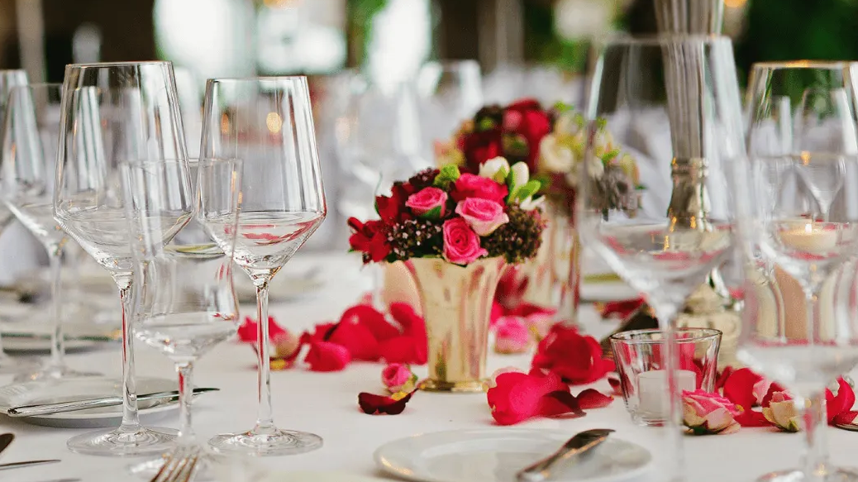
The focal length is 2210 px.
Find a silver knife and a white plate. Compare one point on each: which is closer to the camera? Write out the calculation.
Silver knife: at (96, 402), depth ~ 136.6 cm
White plate: at (505, 460), depth ~ 119.5 cm
Compare the depths: 119.5 < 136.6
Answer: white plate
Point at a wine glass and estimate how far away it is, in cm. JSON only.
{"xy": [665, 193], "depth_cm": 112.3}
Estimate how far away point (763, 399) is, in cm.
133.8
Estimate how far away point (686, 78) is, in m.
1.10
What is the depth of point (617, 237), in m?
1.11
